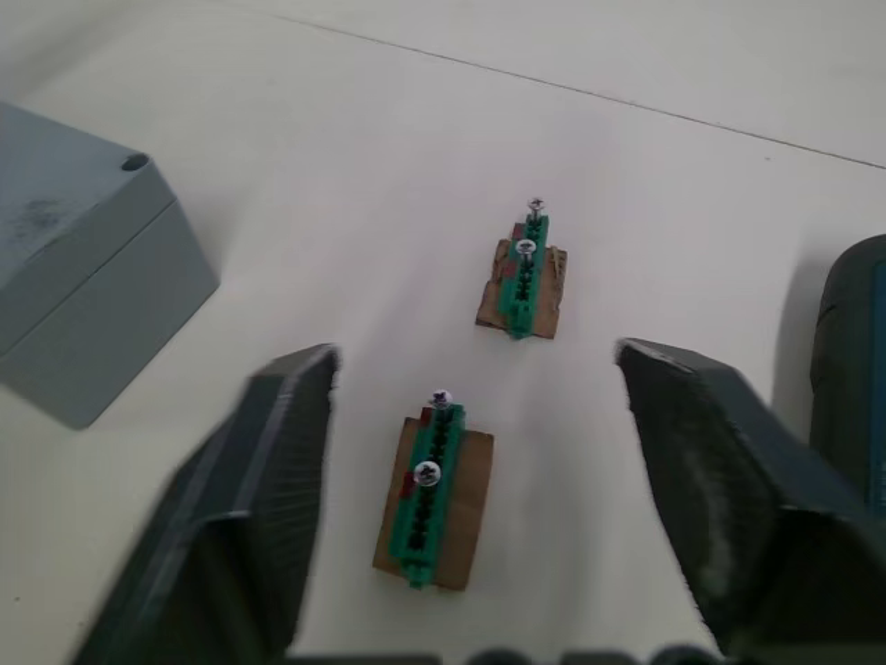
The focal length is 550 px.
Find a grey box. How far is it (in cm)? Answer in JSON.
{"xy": [105, 270], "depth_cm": 14.7}
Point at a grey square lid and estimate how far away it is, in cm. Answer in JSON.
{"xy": [72, 207], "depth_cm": 13.8}
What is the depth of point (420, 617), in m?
0.128
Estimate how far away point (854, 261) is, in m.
0.170
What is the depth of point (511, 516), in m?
0.140
